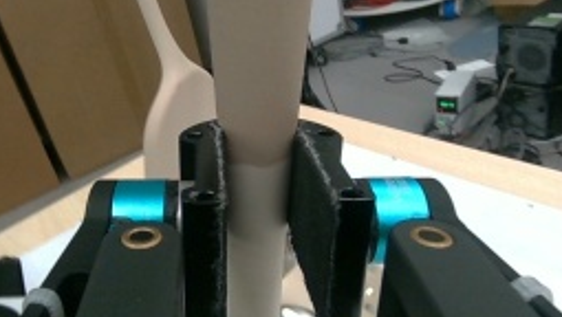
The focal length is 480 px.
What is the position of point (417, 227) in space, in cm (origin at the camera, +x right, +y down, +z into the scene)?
(2.0, 1.0, 7.4)

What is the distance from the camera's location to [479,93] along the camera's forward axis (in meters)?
1.834

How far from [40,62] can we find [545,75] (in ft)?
5.462

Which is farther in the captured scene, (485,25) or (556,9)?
(485,25)

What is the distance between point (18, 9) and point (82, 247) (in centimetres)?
183.4

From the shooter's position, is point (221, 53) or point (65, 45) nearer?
point (221, 53)

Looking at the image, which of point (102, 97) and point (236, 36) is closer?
point (236, 36)

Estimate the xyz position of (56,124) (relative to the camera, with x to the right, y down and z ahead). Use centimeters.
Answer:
(-88.1, -13.3, 176.7)

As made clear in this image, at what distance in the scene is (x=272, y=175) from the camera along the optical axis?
0.313 ft

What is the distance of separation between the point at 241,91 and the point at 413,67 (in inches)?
91.39

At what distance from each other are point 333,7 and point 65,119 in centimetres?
152.4

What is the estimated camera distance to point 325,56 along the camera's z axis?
2.608m

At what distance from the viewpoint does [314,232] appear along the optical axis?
0.085m

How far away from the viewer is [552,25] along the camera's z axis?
1471mm

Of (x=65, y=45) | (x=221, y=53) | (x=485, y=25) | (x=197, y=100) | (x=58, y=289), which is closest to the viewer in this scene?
(x=58, y=289)

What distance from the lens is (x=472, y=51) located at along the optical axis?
230.0cm

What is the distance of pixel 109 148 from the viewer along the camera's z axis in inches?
76.18

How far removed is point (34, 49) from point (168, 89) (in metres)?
1.605

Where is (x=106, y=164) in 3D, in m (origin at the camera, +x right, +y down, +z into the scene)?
(-0.740, 0.024, 1.951)

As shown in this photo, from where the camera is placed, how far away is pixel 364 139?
0.549 meters

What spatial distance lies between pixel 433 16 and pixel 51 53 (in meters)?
2.102

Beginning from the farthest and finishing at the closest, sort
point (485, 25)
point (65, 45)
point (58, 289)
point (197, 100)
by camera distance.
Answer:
point (485, 25)
point (65, 45)
point (197, 100)
point (58, 289)

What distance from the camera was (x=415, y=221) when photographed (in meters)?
0.076
